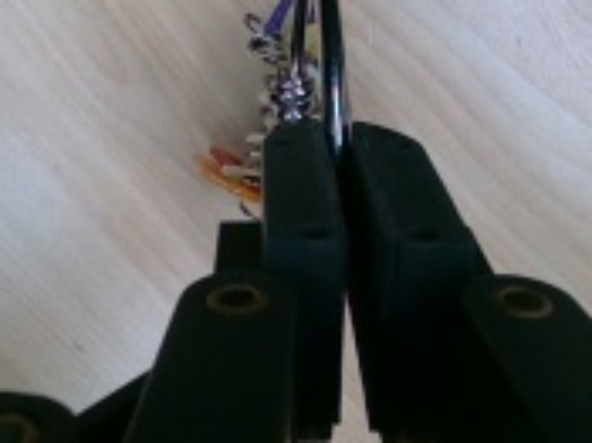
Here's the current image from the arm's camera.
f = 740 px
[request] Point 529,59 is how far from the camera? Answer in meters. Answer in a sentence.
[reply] Point 529,59 has a depth from the camera of 0.280 m.
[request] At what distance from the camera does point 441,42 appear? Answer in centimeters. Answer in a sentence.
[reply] Seen from the camera, point 441,42 lies at a depth of 27.3 cm.
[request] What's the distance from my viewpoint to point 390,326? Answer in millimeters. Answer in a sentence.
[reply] Point 390,326 sits 82 mm from the camera.
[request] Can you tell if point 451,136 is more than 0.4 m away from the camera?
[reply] No.
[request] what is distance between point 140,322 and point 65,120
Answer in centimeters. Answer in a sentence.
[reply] The segment joining point 140,322 and point 65,120 has a length of 8.2 cm.
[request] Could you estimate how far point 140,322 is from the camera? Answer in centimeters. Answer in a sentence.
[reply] Seen from the camera, point 140,322 lies at a depth of 28.5 cm.
